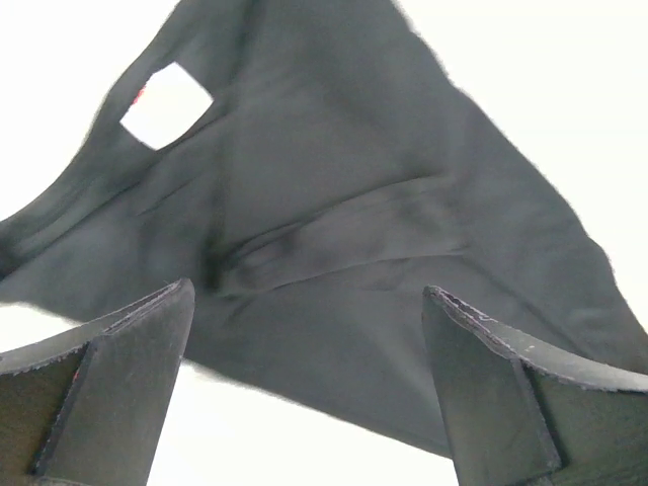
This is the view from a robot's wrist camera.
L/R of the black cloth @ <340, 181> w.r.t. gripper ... right
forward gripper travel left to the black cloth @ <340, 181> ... 0.10 metres
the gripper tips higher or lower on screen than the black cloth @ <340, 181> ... lower
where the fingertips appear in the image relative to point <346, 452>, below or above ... above
